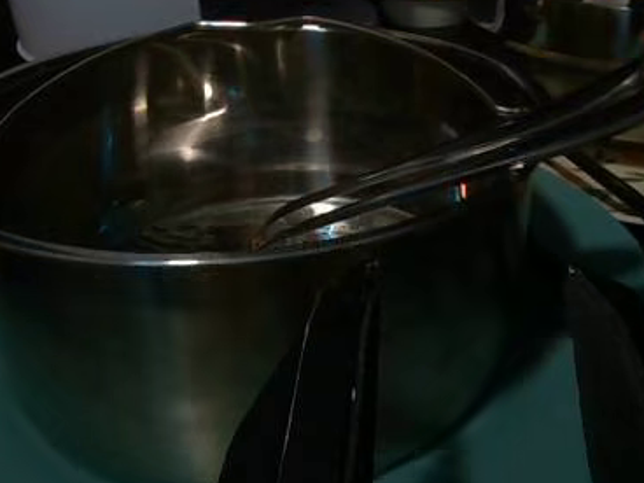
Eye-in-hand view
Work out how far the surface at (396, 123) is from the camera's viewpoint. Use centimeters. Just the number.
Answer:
23.6
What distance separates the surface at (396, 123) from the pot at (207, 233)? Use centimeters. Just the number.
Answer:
7.1
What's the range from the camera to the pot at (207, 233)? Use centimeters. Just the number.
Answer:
23.5
